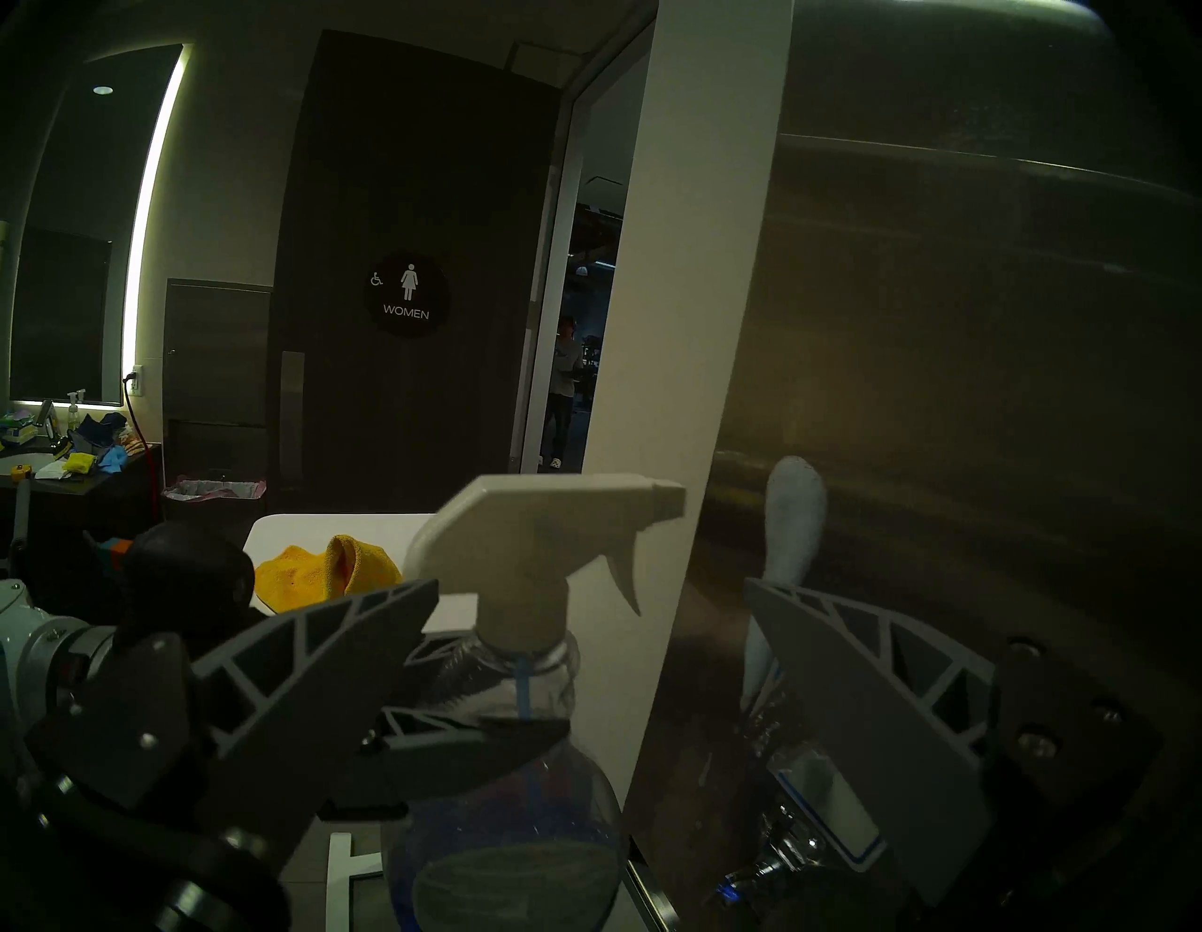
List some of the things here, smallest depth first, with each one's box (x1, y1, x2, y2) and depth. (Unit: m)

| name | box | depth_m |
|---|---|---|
| clear spray bottle | [382, 475, 685, 932] | 0.156 |
| yellow cloth | [255, 535, 402, 613] | 0.610 |
| black door | [268, 31, 558, 512] | 1.488 |
| round restroom sign | [363, 252, 450, 337] | 1.586 |

